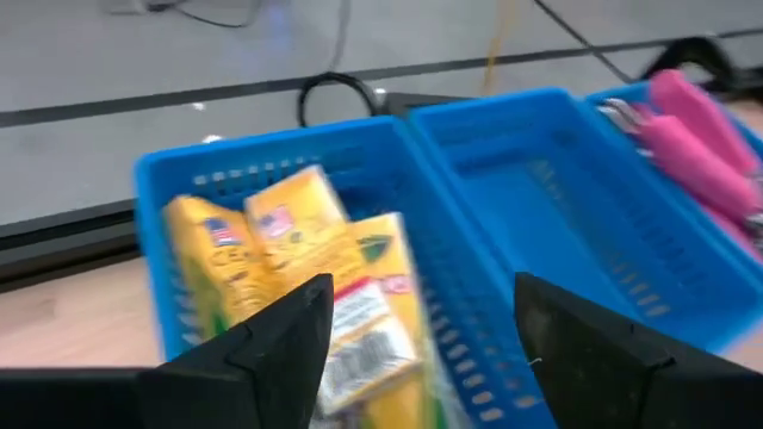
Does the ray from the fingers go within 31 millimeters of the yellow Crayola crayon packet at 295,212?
No
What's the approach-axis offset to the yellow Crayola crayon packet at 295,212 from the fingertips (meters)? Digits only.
0.060
